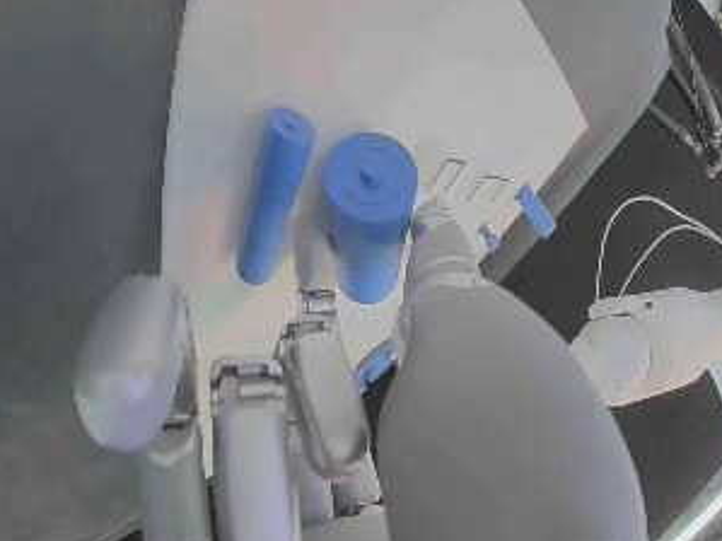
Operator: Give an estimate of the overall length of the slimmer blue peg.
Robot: 4.9 cm
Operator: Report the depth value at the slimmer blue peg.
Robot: 8.5 cm
